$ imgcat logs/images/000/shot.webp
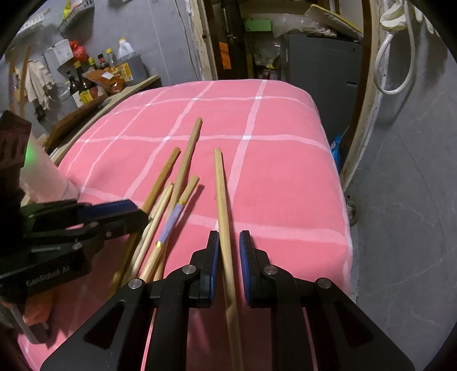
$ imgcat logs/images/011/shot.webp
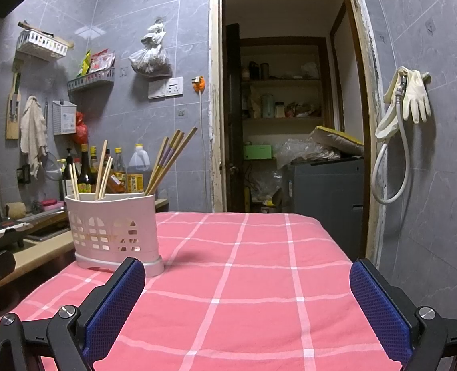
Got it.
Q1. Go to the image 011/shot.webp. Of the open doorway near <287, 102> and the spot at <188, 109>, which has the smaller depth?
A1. spot at <188, 109>

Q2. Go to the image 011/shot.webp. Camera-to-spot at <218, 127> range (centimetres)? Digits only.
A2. 103.9

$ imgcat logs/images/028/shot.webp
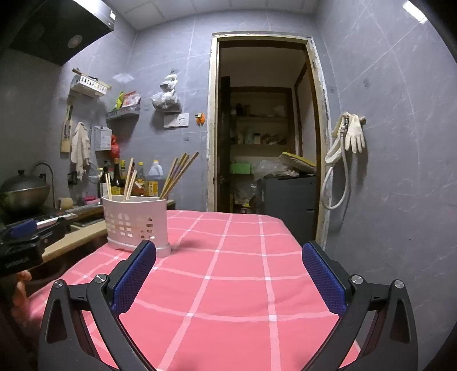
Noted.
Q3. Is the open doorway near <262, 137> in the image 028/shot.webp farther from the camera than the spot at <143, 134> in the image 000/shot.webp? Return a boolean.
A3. True

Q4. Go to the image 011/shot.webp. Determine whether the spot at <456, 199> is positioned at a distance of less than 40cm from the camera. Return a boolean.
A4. False

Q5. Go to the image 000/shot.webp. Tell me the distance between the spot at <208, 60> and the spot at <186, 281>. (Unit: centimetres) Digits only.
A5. 76.4

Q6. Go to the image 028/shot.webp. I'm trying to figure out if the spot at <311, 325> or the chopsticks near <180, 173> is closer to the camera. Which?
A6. spot at <311, 325>

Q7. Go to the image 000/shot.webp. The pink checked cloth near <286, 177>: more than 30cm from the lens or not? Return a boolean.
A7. False

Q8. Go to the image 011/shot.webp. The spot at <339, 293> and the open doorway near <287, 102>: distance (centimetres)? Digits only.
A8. 217.4

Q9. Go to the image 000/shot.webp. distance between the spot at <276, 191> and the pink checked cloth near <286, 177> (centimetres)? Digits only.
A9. 1.7

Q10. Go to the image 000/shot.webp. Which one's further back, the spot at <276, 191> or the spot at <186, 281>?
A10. spot at <276, 191>

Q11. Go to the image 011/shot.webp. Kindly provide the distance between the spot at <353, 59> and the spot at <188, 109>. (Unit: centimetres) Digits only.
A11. 126.2

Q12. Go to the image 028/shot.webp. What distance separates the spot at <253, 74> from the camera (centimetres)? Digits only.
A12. 195.0

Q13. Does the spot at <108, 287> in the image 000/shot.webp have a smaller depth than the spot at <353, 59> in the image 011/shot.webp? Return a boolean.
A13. True

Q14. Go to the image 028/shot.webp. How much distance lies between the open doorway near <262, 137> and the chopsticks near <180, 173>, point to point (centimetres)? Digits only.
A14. 204.0

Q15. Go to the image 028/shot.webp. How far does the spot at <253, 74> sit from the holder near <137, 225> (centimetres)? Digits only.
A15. 234.4

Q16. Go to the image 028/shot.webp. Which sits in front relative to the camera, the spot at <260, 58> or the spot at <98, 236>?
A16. spot at <98, 236>

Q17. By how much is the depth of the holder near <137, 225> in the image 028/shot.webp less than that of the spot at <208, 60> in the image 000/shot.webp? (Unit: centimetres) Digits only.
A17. 22.9

